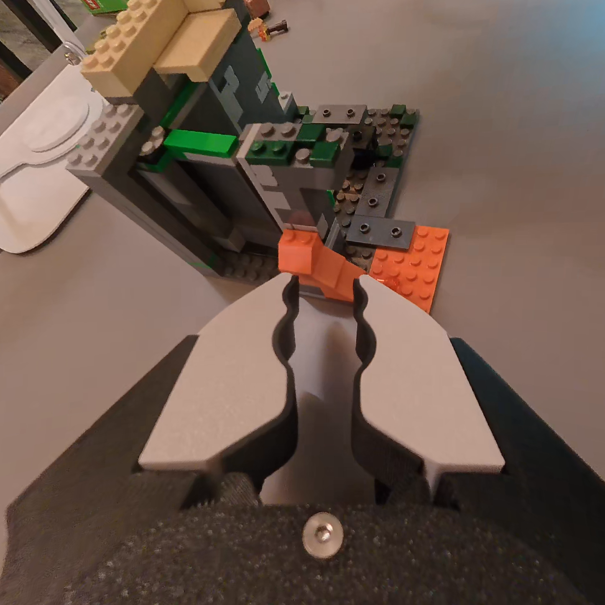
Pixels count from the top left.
The spot at (382, 93) appears at a camera distance of 215 millimeters.
The z-distance from the camera to the spot at (228, 259) is 192 millimeters.
For the spot at (44, 156) versus the spot at (425, 62), closer to the camera is the spot at (425, 62).
The depth of the spot at (61, 258) is 250 millimeters.
